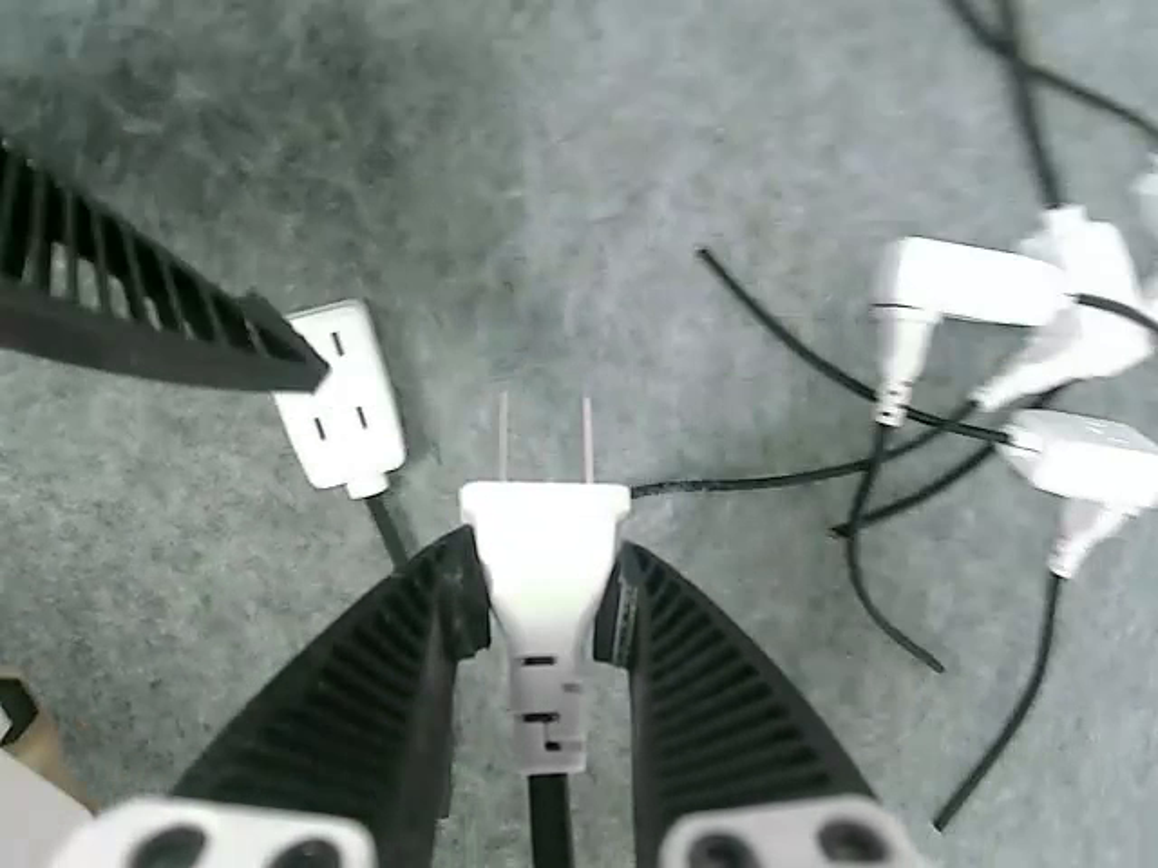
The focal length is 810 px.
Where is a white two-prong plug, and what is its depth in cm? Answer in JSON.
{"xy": [545, 516], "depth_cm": 12.4}
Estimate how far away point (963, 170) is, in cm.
27.4
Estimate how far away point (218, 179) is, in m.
0.224
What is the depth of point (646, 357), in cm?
26.5
